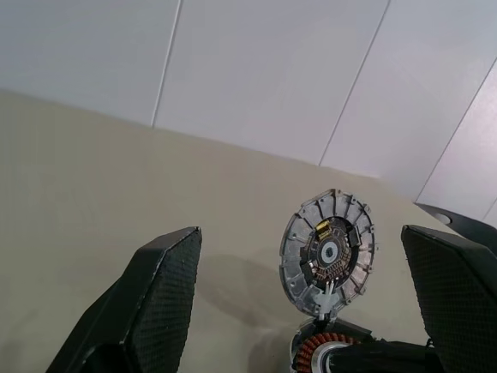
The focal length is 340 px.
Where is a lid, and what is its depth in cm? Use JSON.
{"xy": [328, 242], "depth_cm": 23.9}
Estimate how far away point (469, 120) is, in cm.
94.8
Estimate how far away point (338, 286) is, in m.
0.24
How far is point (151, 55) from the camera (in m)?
0.56
